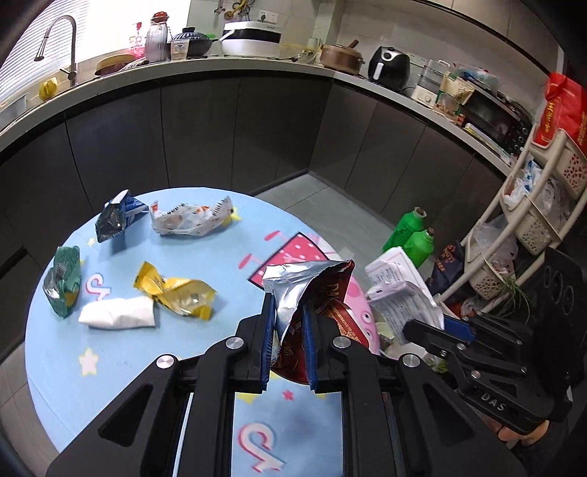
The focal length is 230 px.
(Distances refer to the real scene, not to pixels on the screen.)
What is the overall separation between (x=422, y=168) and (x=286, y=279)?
4.133 feet

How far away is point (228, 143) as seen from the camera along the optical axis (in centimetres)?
92.0

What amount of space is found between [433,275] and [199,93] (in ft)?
4.13

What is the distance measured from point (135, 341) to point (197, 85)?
0.81m

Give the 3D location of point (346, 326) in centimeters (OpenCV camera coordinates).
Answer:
(4.0, 5.4, 14.3)

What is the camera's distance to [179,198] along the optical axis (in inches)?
15.30

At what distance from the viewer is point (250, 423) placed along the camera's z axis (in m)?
0.18

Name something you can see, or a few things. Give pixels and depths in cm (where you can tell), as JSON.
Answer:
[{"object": "white-orange wrapper", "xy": [191, 219], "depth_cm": 32.1}, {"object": "yellow wrapper", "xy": [176, 291], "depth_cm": 23.9}, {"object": "round blue table", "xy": [55, 348]}, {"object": "white packet", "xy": [117, 312], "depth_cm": 21.5}, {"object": "dark counter", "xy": [183, 109], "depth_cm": 64.1}, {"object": "shelf rack", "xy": [531, 219]}]

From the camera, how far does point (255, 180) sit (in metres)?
1.25

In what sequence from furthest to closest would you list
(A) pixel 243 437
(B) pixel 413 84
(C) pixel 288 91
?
(B) pixel 413 84
(C) pixel 288 91
(A) pixel 243 437

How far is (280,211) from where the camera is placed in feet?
1.34

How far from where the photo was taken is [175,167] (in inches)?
30.99

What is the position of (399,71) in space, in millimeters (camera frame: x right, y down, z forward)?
(704, -1104, 967)

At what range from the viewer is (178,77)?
0.53 metres

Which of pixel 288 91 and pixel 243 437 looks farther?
pixel 288 91

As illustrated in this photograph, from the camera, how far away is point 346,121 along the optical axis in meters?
1.20

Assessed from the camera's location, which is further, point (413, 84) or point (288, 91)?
point (413, 84)

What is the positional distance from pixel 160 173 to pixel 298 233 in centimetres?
68.4
